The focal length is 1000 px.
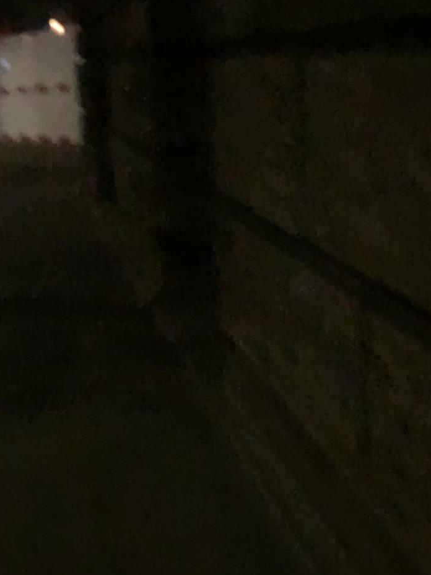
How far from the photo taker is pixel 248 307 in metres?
3.19

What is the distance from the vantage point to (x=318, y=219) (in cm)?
240

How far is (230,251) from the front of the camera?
3.42 m

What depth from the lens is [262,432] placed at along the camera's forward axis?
10.4ft

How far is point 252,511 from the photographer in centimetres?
294

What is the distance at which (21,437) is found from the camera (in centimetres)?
363

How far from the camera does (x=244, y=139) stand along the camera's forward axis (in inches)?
121

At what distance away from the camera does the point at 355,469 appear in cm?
228

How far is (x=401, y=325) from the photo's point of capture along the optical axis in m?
1.92
